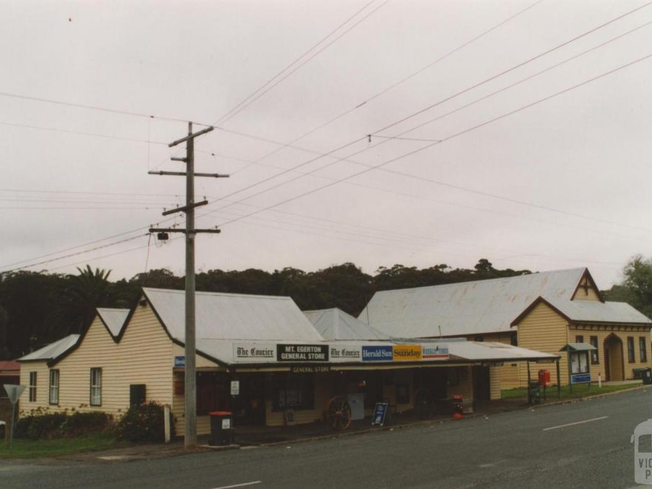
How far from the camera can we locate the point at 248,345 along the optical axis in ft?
80.2

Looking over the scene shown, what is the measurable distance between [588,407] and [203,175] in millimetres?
17404

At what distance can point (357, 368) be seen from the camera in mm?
27175

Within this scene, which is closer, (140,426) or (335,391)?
(140,426)

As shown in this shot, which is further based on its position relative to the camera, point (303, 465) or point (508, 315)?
point (508, 315)

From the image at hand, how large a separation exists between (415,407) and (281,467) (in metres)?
18.8

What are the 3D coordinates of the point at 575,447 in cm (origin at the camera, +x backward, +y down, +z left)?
(-1637, 476, -587)

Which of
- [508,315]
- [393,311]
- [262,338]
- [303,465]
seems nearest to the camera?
[303,465]

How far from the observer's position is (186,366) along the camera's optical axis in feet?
76.4

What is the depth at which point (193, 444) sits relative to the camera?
2266 centimetres

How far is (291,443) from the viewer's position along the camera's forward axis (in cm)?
2286

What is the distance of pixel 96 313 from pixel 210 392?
883 cm

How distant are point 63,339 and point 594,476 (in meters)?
34.0

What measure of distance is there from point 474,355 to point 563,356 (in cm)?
1421

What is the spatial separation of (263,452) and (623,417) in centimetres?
1161

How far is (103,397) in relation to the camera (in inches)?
1229

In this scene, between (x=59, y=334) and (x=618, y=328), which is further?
(x=59, y=334)

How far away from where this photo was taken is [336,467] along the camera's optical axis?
15178mm

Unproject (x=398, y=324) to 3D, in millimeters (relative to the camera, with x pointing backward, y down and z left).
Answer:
(-55779, 6383, -5811)

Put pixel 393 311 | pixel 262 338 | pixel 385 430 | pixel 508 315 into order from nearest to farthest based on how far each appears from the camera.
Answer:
pixel 385 430 < pixel 262 338 < pixel 508 315 < pixel 393 311

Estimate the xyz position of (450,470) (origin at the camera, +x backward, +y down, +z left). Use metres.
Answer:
(-14.06, 4.54, -2.50)

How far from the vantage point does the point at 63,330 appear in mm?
58510

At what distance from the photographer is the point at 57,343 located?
3993cm
